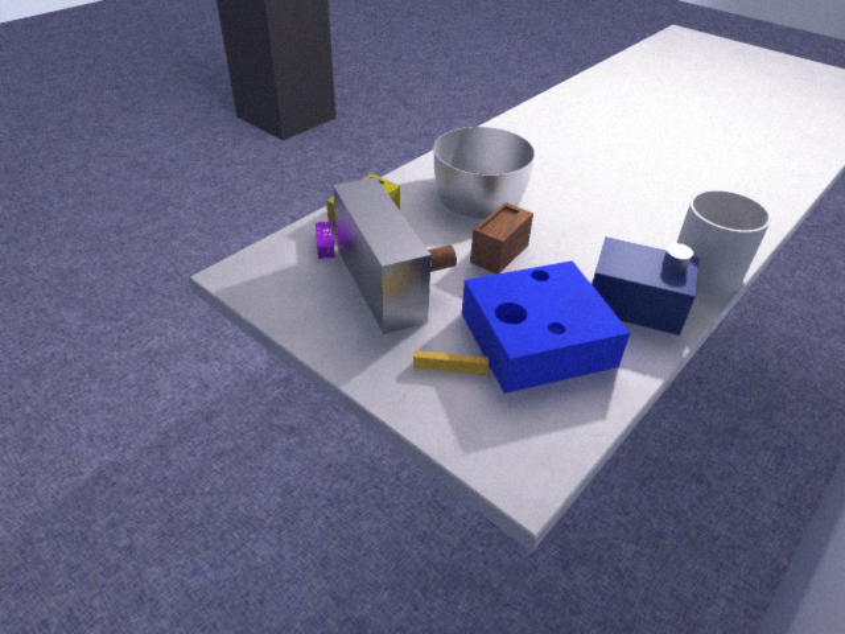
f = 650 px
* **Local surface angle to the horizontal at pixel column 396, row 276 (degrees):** 90
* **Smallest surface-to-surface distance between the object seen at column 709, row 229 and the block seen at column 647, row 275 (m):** 0.02
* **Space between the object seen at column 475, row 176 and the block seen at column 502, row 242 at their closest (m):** 0.03
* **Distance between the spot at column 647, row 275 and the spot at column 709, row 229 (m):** 0.11
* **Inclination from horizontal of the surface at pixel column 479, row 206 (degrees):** 77
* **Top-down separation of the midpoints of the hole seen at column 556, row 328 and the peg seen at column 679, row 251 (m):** 0.20
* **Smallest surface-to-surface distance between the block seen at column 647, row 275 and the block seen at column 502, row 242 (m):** 0.11
